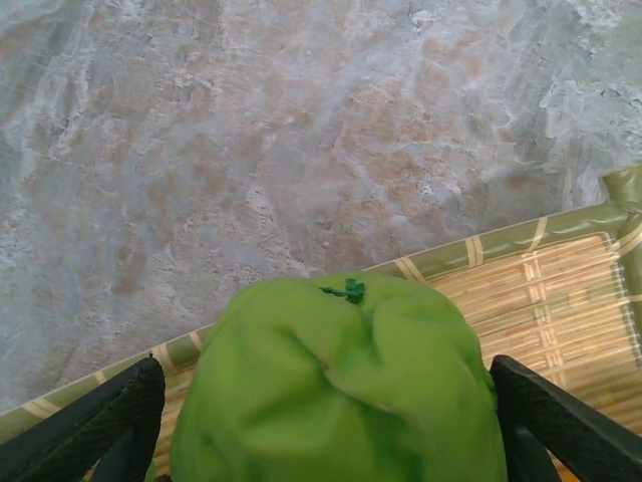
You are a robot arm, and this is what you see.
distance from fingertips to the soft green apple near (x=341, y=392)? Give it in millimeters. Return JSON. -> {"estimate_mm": 39}
